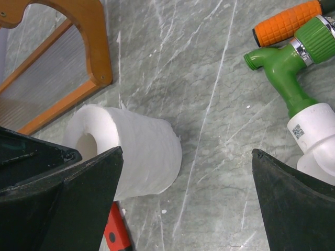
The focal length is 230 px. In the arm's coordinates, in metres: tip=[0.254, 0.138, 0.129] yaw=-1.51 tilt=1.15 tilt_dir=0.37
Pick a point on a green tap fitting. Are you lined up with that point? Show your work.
Green tap fitting: at (293, 78)
Spot straight below the gripper: (250, 158)
Offset right in the picture ≈ 0.053 m
Offset up in the picture ≈ 0.071 m
Picture right, in the arm's axes = (cos(yaw), sin(yaw)) = (cos(-1.51), sin(-1.51)) = (0.061, -0.998)
Picture up, in the arm's axes = (-sin(yaw), cos(yaw)) = (0.998, 0.061)
Move = offset right × picture right + offset up × picture up = 0.053 × (0.061, -0.998) + 0.071 × (0.998, 0.061) = (0.074, -0.049) m
Target = tip + move = (0.254, 0.138) + (0.074, -0.049) = (0.328, 0.089) m
Length of the move = √(0.074² + (-0.049)²) = 0.089 m
Lined up (within 0.02 m)? 0.089 ≥ 0.02, so no
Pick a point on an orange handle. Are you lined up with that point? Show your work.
Orange handle: at (287, 24)
Spot straight below the gripper: (250, 158)
Offset right in the picture ≈ 0.053 m
Offset up in the picture ≈ 0.128 m
Picture right, in the arm's axes = (cos(yaw), sin(yaw)) = (cos(-1.51), sin(-1.51)) = (0.061, -0.998)
Picture up, in the arm's axes = (-sin(yaw), cos(yaw)) = (0.998, 0.061)
Move = offset right × picture right + offset up × picture up = 0.053 × (0.061, -0.998) + 0.128 × (0.998, 0.061) = (0.131, -0.045) m
Target = tip + move = (0.254, 0.138) + (0.131, -0.045) = (0.385, 0.093) m
Length of the move = √(0.131² + (-0.045)²) = 0.139 m
Lined up (within 0.02 m)? 0.139 ≥ 0.02, so no
